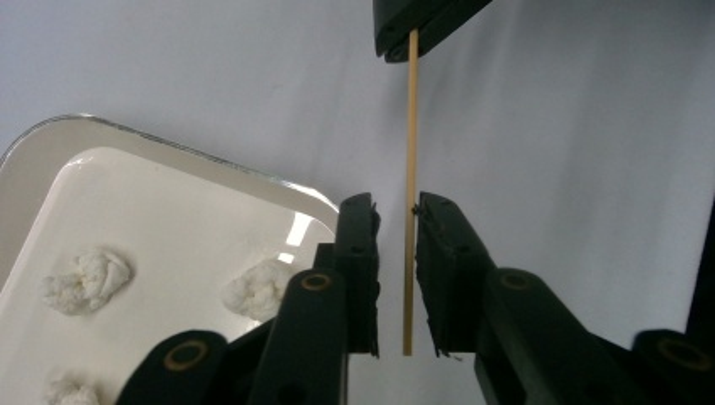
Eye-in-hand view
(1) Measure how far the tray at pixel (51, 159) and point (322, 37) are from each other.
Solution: 12.8 centimetres
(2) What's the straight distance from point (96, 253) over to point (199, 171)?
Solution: 5.2 centimetres
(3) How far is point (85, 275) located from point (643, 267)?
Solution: 22.4 centimetres
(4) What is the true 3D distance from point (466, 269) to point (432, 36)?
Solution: 6.5 centimetres
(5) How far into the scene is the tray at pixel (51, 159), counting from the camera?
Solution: 15.3 centimetres
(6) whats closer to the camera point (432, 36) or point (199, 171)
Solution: Point (432, 36)
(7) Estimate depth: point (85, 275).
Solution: 14.3 centimetres
